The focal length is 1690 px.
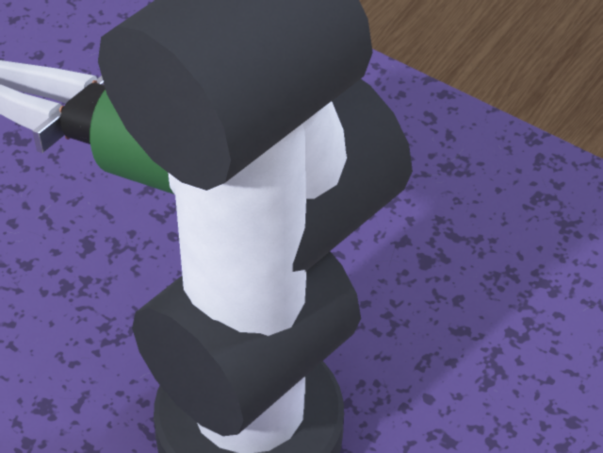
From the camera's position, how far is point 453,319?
4.092 ft

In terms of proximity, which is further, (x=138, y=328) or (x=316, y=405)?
(x=316, y=405)

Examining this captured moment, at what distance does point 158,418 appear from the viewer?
3.768 ft

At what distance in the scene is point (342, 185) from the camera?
1008mm

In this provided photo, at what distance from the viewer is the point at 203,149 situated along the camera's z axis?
34.24 inches

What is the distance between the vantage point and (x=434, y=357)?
1.225 metres

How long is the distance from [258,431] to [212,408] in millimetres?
64

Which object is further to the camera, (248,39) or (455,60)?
(455,60)

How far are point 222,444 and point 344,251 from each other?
8.65 inches

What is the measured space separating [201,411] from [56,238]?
0.272m

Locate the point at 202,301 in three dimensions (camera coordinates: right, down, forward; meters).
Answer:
(-0.060, 0.045, 1.018)

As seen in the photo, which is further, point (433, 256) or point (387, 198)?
point (433, 256)

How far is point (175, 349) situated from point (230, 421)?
2.21 inches

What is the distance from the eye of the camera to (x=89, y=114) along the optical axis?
1101 mm

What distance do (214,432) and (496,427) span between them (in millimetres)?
205

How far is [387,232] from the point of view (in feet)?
4.263

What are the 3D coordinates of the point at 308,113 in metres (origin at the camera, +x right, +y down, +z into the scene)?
(0.004, -0.060, 0.897)

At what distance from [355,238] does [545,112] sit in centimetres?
101.7

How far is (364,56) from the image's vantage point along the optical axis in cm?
90.1

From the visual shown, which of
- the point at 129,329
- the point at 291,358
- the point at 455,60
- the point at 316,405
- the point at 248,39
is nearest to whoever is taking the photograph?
the point at 248,39

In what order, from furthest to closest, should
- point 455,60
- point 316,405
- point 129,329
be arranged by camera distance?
point 455,60 > point 129,329 > point 316,405

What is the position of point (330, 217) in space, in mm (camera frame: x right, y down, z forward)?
(17, -5, 1007)

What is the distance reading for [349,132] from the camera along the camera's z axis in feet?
3.324
